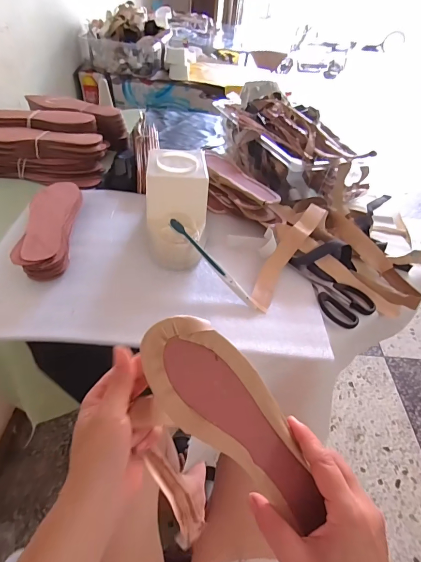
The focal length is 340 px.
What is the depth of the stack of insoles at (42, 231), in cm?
55.6
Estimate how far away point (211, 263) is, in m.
0.503
